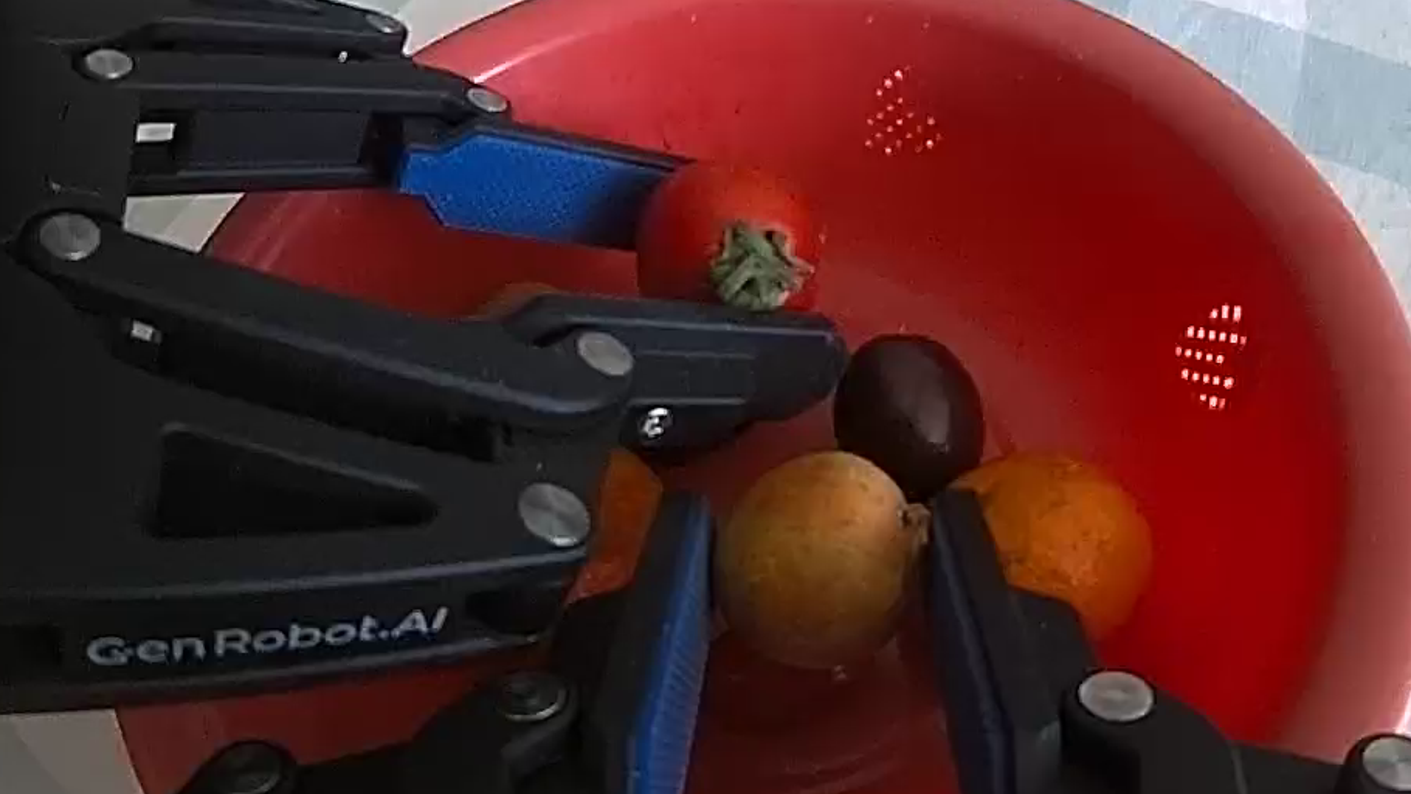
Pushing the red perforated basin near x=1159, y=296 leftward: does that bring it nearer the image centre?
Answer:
yes
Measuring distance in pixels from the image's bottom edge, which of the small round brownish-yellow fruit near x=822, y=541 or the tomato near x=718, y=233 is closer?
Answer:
the small round brownish-yellow fruit
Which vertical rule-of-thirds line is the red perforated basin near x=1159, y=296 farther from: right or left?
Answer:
left
